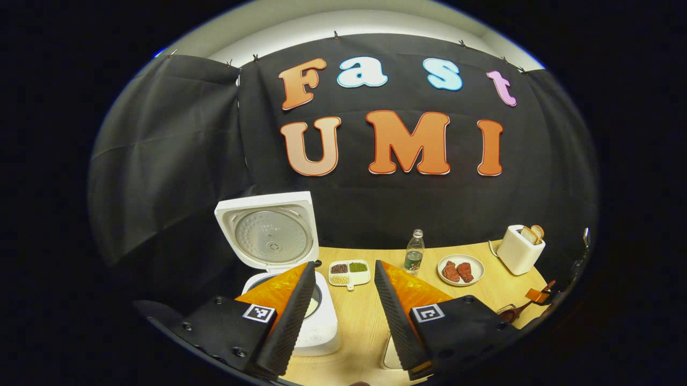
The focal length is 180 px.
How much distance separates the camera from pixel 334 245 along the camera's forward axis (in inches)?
37.87

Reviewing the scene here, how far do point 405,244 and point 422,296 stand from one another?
82.1 centimetres

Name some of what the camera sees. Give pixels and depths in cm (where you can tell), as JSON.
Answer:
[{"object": "wooden table", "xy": [365, 316], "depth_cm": 39.5}, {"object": "white rice cooker", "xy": [322, 328]}, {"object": "water bottle", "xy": [414, 252]}]

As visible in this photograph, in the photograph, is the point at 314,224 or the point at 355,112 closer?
the point at 314,224

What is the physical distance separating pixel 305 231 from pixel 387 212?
0.502 metres

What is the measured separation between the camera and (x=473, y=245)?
0.671 metres

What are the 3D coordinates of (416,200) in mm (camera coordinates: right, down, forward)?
(342, 27, 746)

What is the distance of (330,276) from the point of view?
0.600 m

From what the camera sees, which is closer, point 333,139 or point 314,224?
point 314,224

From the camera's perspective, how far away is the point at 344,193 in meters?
0.844

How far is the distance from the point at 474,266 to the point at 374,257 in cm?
46.5

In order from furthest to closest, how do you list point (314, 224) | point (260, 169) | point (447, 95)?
point (260, 169), point (447, 95), point (314, 224)

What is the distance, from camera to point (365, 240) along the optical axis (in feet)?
2.908

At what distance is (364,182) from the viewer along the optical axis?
79.6 cm

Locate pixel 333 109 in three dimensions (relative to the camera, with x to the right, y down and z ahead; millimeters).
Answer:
(-46, -474, 730)

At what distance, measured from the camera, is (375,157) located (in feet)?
2.457

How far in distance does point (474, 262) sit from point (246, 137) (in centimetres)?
145.5

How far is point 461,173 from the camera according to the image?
64.9 centimetres
